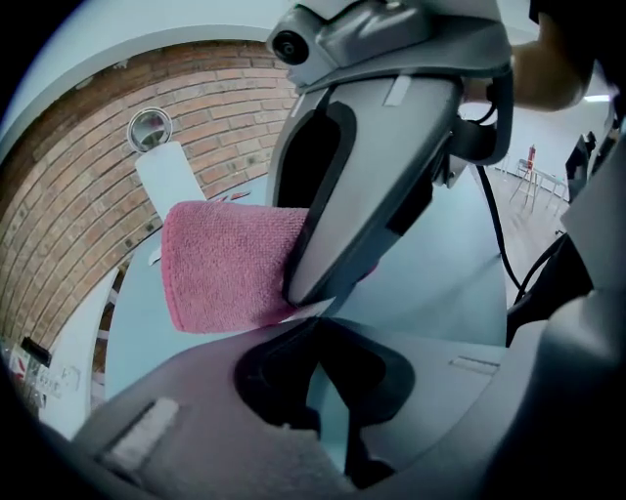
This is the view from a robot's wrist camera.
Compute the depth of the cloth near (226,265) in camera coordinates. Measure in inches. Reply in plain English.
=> Depth: 2.5 inches.
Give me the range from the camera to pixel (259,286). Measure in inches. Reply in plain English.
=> I'd estimate 2.6 inches.
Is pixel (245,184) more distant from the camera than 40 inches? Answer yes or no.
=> no
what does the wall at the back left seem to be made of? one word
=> brick
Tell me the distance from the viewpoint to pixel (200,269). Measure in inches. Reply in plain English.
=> Approximately 2.4 inches.
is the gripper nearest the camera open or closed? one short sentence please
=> the gripper is partly open.
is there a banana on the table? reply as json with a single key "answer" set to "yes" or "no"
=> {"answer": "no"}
